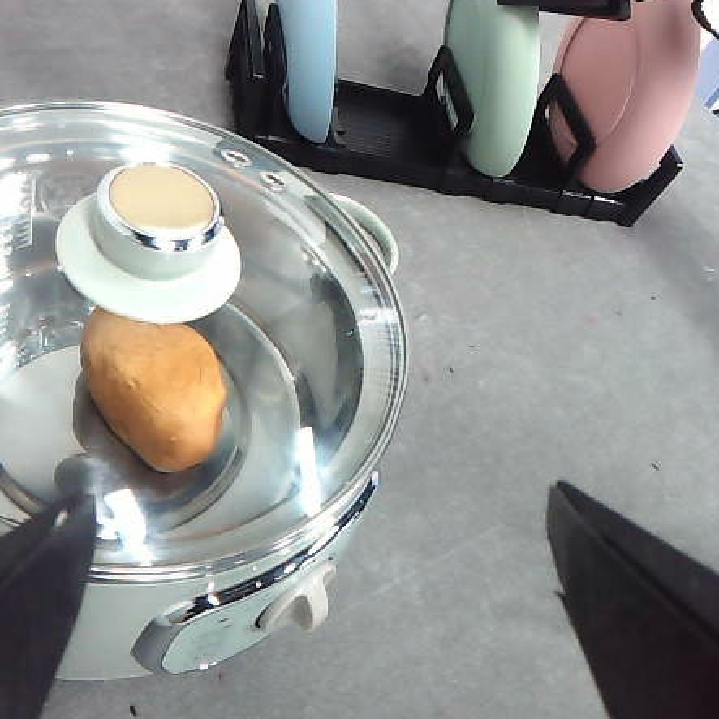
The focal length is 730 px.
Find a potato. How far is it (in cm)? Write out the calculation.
Pixel: (154, 378)
Edge pixels: (87, 381), (222, 408)
Span in the image = √((222 − 87)² + (408 − 381)²) = 138 px
Actual span ≈ 6.6 cm
Depth = focal length × actual span ÷ span in the image = 730 × 6.6 ÷ 138 = 34.9 cm
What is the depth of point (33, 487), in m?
0.352
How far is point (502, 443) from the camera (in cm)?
51.7
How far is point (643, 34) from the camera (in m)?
0.599
